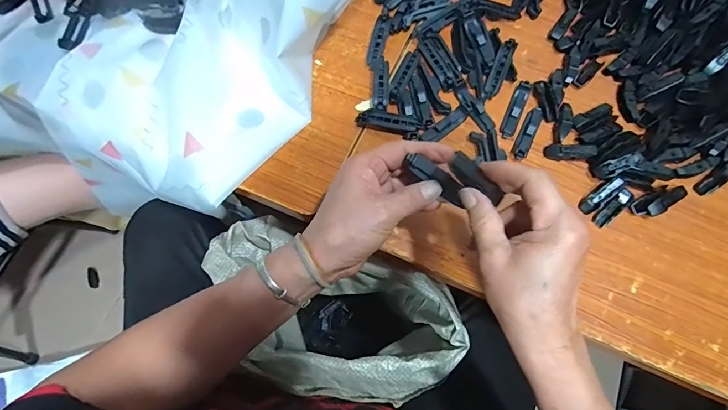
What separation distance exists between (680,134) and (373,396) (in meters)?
0.464

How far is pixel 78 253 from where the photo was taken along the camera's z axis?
1.049 metres

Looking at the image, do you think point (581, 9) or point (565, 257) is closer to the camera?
point (565, 257)

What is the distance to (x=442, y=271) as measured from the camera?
0.408 m

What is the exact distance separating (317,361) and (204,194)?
225mm

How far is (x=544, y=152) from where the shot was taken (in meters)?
0.449

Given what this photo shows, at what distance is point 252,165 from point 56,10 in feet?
1.079

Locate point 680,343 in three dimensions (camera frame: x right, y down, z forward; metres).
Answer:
(0.317, 0.138, 0.373)

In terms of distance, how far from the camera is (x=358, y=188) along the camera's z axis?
11.98 inches

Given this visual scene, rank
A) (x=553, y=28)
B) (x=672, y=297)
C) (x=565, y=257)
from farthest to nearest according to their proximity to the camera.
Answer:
(x=553, y=28), (x=672, y=297), (x=565, y=257)

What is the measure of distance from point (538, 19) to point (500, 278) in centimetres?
40.8

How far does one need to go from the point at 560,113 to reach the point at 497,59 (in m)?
0.099

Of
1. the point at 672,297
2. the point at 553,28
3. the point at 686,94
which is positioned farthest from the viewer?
the point at 553,28

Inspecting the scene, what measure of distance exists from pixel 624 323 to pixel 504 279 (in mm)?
225

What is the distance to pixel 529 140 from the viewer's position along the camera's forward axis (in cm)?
44.8

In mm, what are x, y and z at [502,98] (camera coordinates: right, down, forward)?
(169, -129, 475)

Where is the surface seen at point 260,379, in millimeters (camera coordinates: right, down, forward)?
(-113, 194, 434)

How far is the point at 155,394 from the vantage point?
11.64 inches

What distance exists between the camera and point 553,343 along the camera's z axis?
0.248m

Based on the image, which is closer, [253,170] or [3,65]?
[253,170]

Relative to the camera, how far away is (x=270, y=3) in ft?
1.355

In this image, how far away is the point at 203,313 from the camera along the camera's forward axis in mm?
299

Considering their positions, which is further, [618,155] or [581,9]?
[581,9]
